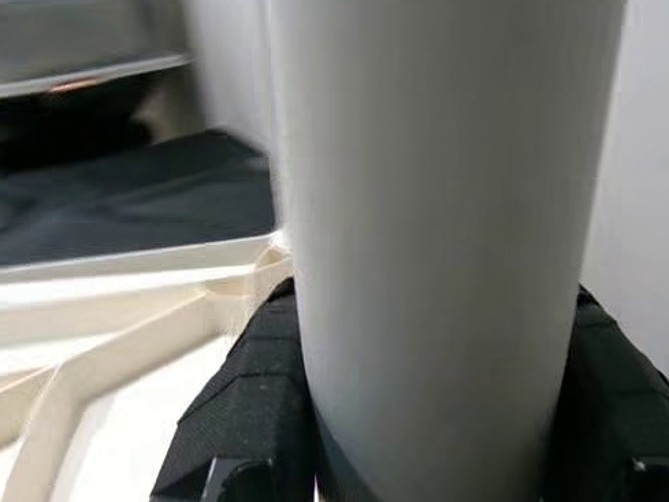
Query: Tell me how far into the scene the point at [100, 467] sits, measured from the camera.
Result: about 29.1 cm
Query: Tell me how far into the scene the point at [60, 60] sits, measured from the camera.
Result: about 82.7 cm
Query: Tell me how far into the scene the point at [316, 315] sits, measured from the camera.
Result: about 6.1 cm
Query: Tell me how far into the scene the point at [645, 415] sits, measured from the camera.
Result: about 6.0 cm
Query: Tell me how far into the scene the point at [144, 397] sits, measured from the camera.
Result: about 33.0 cm
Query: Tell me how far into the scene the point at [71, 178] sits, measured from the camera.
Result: about 75.1 cm
